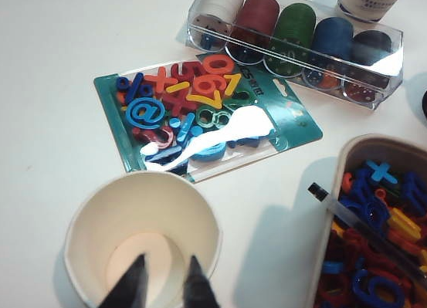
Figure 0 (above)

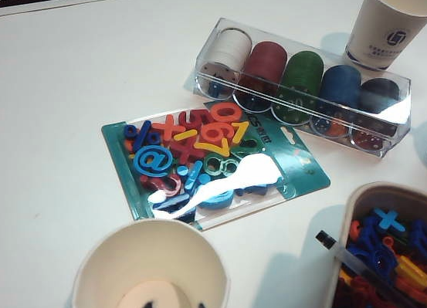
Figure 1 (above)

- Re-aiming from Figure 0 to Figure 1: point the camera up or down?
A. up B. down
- A.
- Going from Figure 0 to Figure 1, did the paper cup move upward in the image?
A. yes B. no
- B.
